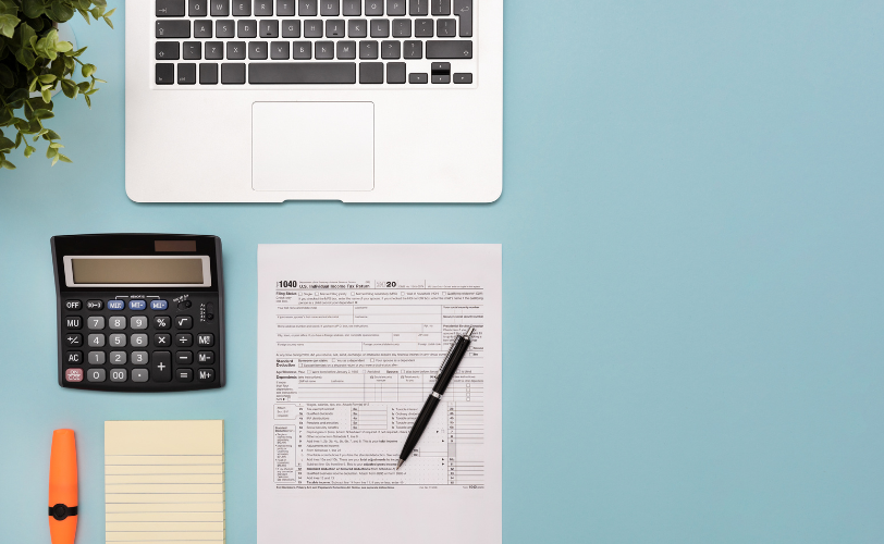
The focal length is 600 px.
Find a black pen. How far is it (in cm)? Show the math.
Position in the image: (437, 393)
Edge pixels: (396, 469), (470, 326)
Size in pixels = √((470 - 396)² + (469 - 326)²) = 161 px
Real size ≈ 14.2 cm
Depth = focal length · real size / size in pixels = 600 · 14.2 / 161 = 52.9 cm
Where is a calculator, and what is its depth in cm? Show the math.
Position in the image: (140, 312)
Edge pixels: (56, 284), (223, 338)
Size in pixels = √((223 - 56)² + (338 - 284)²) = 176 px
Real size ≈ 15.2 cm
Depth = focal length · real size / size in pixels = 600 · 15.2 / 176 = 51.8 cm
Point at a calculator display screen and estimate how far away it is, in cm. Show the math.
Position in the image: (137, 271)
Edge pixels: (65, 271), (209, 272)
Size in pixels = √((209 - 65)² + (272 - 271)²) = 144 px
Real size ≈ 12.4 cm
Depth = focal length · real size / size in pixels = 600 · 12.4 / 144 = 51.7 cm
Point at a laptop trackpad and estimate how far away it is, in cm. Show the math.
Position in the image: (312, 146)
Edge pixels: (252, 146), (373, 146)
Size in pixels = 373 - 252 = 121 px
Real size ≈ 10.4 cm
Depth = focal length · real size / size in pixels = 600 · 10.4 / 121 = 51.6 cm
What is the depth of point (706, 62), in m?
0.53
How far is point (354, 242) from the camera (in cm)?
53.4
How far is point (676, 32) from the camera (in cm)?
53.3
